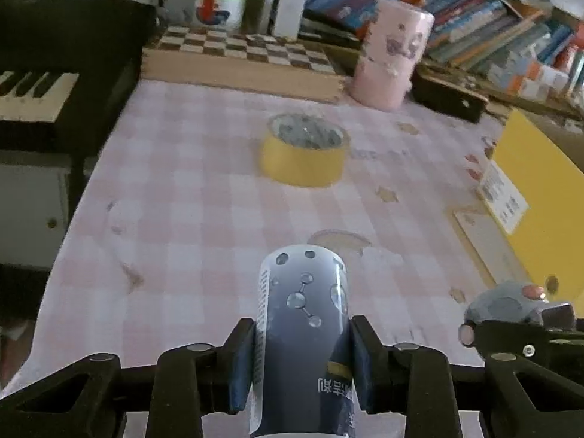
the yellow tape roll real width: 8.5 centimeters.
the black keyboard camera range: 48.4 centimeters.
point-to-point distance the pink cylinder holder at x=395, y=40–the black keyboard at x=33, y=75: 50.7 centimeters.
